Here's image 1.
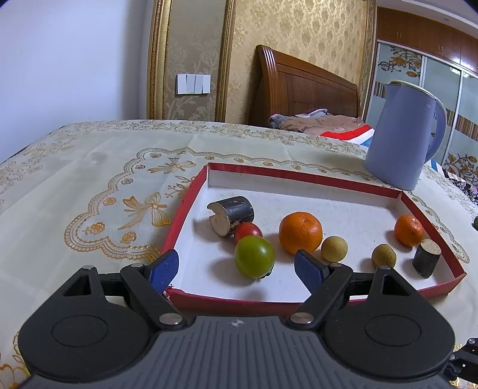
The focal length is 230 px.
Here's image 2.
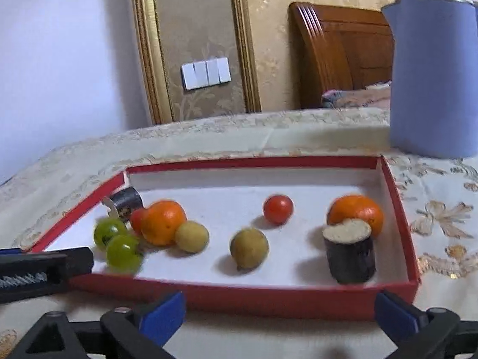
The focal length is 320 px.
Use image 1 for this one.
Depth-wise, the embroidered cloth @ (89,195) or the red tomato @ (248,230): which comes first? the red tomato
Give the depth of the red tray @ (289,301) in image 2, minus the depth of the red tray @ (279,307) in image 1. 4.4 cm
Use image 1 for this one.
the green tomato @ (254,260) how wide 3.3 cm
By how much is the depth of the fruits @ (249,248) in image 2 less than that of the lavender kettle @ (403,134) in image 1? 14.1 cm
